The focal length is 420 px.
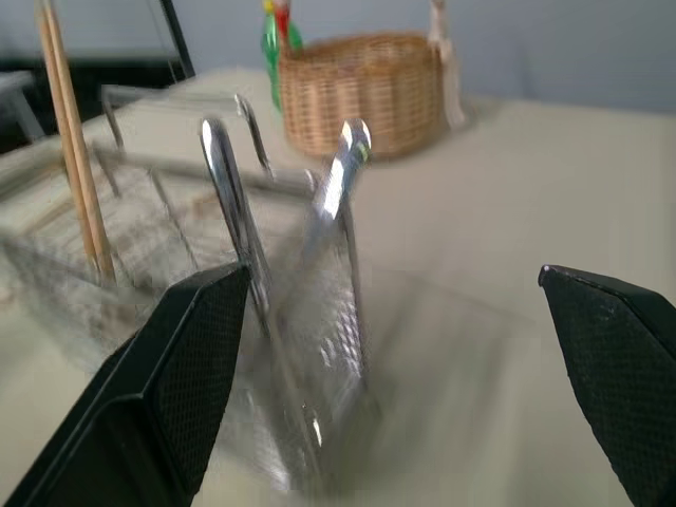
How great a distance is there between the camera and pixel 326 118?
45.6 cm

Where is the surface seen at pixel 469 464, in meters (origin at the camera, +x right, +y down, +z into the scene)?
(0.074, 0.114, 0.223)

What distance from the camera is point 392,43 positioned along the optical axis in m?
0.54

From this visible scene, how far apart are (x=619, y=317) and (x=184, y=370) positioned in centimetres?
7.4

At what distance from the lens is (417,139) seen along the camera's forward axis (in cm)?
50.9

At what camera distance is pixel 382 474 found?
227 millimetres

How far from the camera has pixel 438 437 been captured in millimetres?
239

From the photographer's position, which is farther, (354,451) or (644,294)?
(354,451)

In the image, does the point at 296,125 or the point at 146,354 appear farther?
the point at 296,125

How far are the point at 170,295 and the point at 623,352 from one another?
80mm

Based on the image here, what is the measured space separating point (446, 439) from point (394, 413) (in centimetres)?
3.4

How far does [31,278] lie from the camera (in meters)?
0.22

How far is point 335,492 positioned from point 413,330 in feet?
0.40

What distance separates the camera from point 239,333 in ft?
0.30

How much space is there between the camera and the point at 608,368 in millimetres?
75

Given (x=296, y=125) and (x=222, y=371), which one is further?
(x=296, y=125)

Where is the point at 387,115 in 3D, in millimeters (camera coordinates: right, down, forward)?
(62, -156, 470)
